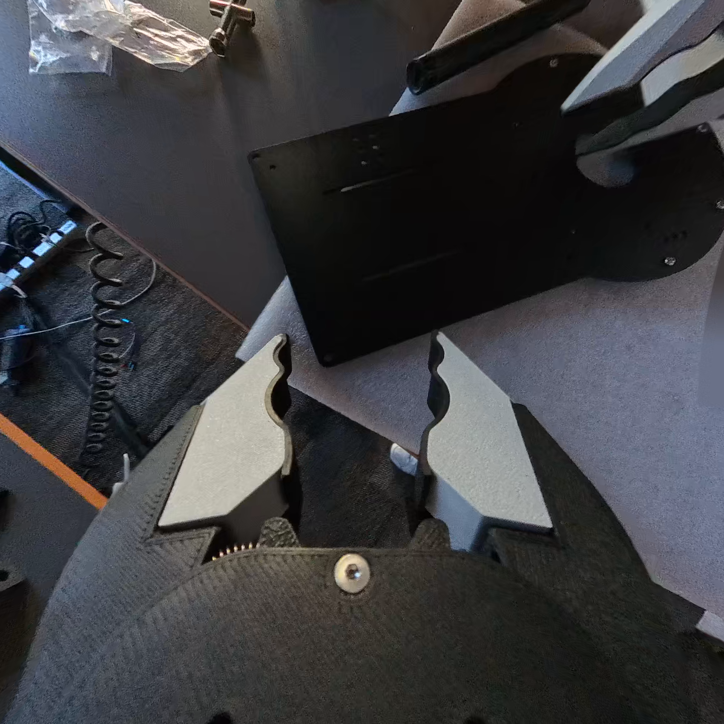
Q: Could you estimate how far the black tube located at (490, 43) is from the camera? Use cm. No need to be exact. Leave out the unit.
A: 19
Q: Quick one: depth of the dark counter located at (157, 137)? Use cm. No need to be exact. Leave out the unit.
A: 17
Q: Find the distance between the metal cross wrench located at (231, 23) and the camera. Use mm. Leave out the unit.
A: 183
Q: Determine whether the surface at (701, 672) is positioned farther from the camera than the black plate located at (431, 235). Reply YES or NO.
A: YES
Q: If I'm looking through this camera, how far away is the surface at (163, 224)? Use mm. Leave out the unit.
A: 162
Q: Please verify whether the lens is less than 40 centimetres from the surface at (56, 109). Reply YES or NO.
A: YES
